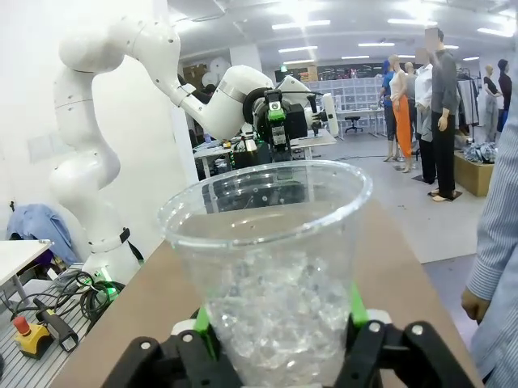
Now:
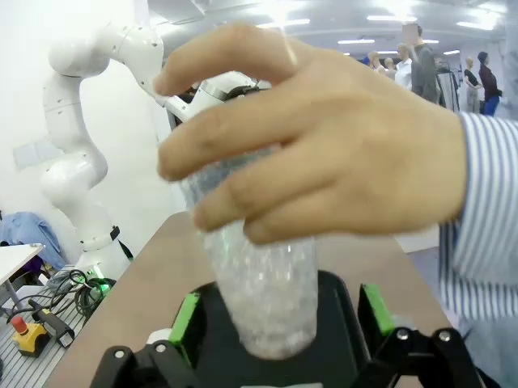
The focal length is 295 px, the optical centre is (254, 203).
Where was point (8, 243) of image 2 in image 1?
[19, 235]
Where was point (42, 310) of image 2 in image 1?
[46, 311]
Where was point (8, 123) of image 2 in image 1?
[22, 115]
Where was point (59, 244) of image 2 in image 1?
[71, 238]
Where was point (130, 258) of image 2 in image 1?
[141, 261]
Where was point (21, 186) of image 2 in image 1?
[34, 179]
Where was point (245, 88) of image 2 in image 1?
[266, 90]
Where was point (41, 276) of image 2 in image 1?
[50, 270]
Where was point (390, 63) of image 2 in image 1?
[410, 67]
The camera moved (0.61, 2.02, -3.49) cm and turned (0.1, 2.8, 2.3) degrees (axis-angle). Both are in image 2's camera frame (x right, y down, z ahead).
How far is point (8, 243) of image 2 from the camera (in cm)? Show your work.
In image 1: (19, 235)
Lens distortion: too large to triangulate
Estimated depth ≈ 192.4 cm
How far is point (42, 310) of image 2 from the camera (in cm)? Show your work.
In image 1: (46, 311)
Lens distortion: too large to triangulate
Estimated depth ≈ 63.1 cm
